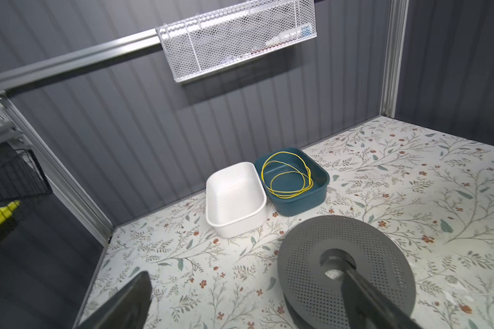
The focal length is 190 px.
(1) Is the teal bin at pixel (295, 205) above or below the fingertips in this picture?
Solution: Above.
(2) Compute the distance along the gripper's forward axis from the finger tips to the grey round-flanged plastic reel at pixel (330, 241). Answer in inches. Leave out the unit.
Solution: 7.8
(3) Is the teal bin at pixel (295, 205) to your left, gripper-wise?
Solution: No.
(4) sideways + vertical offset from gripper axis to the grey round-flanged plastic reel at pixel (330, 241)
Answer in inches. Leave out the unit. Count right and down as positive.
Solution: (+6.1, +7.1)
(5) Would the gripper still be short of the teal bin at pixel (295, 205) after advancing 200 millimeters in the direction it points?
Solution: Yes.
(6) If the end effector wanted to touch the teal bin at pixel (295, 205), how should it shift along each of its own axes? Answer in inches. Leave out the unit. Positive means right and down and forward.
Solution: (+5.0, +7.9, +13.1)
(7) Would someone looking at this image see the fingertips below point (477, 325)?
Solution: No.
